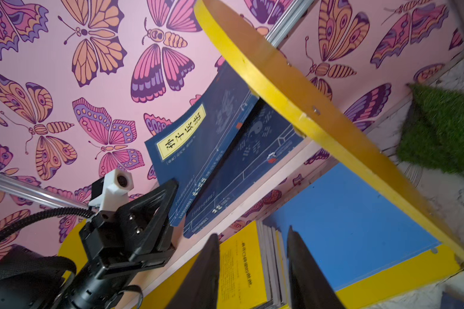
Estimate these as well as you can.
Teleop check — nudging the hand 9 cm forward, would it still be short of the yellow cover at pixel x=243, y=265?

Yes.

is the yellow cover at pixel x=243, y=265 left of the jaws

Yes.

